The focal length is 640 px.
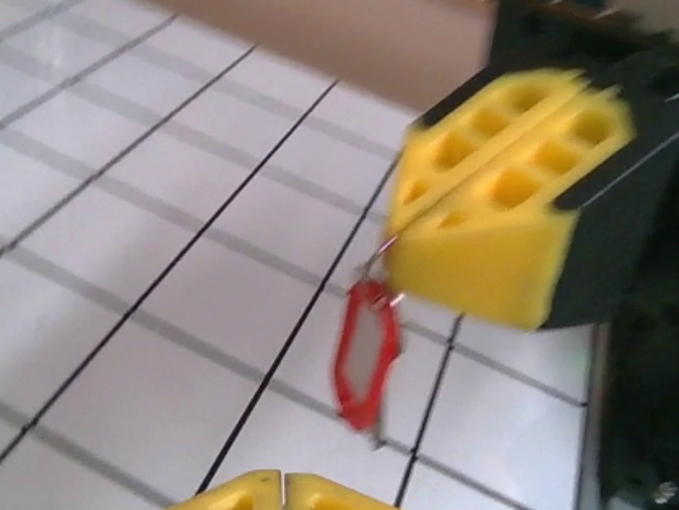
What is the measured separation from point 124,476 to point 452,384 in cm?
22.1

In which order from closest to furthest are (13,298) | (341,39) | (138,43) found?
(13,298)
(138,43)
(341,39)

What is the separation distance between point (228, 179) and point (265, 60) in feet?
0.72

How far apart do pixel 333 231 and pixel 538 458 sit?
224 millimetres

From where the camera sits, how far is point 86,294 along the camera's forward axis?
1.341 feet

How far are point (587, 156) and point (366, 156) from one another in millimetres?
470

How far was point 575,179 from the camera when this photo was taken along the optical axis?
145mm

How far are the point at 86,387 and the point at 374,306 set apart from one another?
0.27m

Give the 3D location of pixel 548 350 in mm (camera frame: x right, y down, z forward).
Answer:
(152, 70, 489)

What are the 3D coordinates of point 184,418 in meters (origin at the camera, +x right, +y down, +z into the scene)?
(-0.090, 0.095, 0.365)

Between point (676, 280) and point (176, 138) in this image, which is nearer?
point (676, 280)

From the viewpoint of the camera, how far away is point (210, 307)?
0.43 m

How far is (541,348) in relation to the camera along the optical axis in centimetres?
48.8

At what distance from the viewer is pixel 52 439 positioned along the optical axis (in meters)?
0.33

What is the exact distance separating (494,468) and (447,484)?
0.04 m

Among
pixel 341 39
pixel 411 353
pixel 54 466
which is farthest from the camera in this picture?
pixel 341 39

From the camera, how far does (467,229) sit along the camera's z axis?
0.469 feet

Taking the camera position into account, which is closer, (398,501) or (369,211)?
(398,501)

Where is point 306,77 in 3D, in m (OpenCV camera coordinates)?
(-0.037, -0.191, 0.696)

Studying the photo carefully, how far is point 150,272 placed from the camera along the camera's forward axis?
438mm

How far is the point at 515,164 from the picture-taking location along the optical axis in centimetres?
15.1

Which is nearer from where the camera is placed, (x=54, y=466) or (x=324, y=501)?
(x=324, y=501)

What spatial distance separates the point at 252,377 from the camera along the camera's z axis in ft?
1.31
